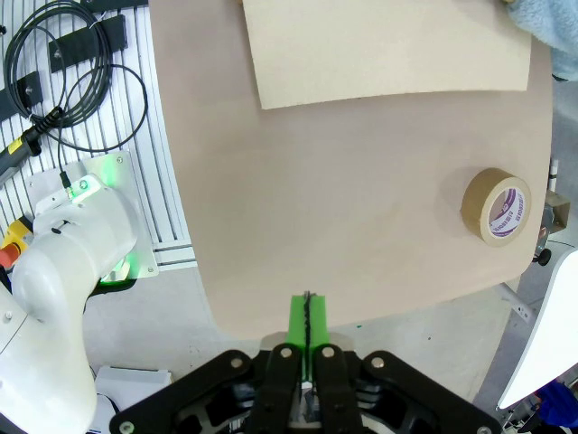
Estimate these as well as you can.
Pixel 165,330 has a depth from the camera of 1.53 m.
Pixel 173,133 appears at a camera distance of 0.35 m.
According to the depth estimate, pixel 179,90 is 0.33 m from the camera.
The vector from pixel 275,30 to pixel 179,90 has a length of 0.15 m.
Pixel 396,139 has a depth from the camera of 0.39 m.
